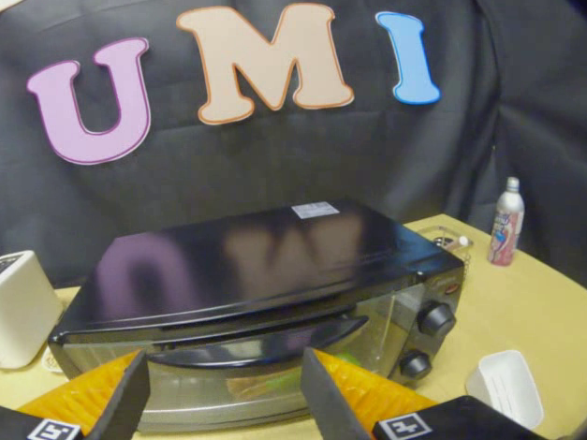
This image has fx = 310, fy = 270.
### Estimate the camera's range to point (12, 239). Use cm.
about 52.8 centimetres

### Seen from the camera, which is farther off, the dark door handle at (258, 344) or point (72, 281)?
point (72, 281)

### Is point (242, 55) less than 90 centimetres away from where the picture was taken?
yep

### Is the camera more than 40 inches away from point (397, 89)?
nope

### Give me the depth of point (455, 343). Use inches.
about 13.9 inches

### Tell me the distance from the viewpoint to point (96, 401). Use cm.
about 7.3 centimetres

